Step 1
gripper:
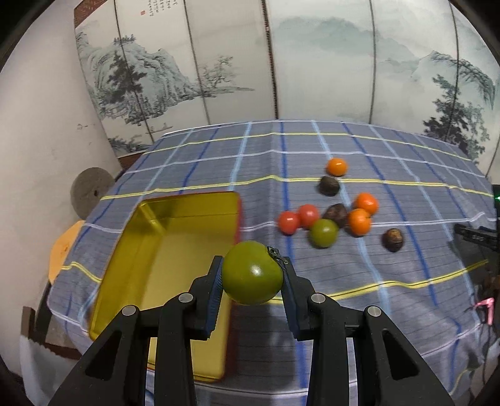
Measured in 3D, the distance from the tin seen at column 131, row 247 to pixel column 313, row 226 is 10.6 inches.
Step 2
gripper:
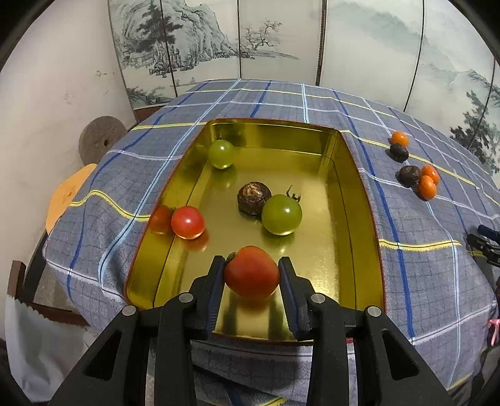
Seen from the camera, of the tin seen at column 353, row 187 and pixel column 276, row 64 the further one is pixel column 276, row 64.
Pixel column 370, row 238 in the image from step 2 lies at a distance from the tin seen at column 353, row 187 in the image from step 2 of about 2.5 inches.
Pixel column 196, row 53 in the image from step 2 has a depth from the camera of 34.2 inches.
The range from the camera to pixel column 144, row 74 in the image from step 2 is 39.6 inches.
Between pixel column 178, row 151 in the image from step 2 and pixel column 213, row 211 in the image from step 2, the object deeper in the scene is pixel column 178, row 151 in the image from step 2.
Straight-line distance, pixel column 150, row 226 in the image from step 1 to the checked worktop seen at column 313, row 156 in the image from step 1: 14.2 inches.
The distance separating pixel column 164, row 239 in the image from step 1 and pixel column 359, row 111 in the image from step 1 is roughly 39.4 inches.
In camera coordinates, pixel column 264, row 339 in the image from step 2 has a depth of 5.0 inches.
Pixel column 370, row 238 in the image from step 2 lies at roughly 5.1 inches from the camera.
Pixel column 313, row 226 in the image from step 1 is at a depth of 9.4 inches.
